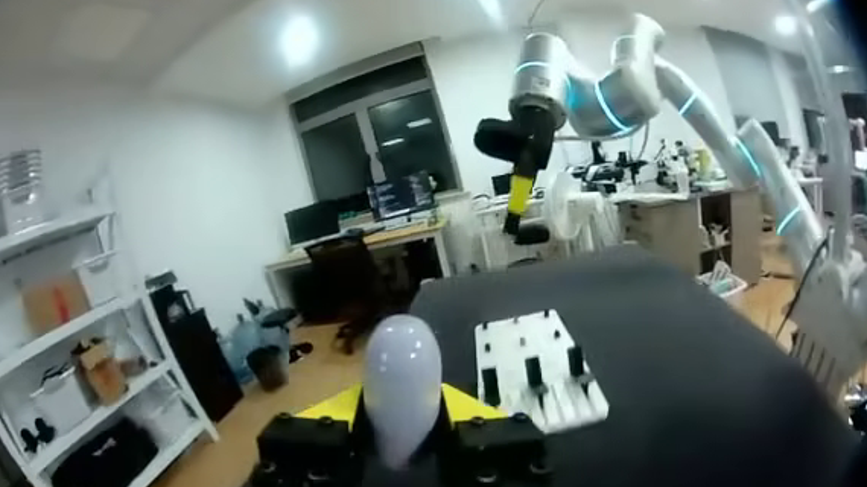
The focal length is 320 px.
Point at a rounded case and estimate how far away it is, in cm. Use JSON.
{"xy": [403, 379], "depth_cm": 8.8}
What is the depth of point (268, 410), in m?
1.74
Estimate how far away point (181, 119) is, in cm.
198.5
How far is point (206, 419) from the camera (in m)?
1.47
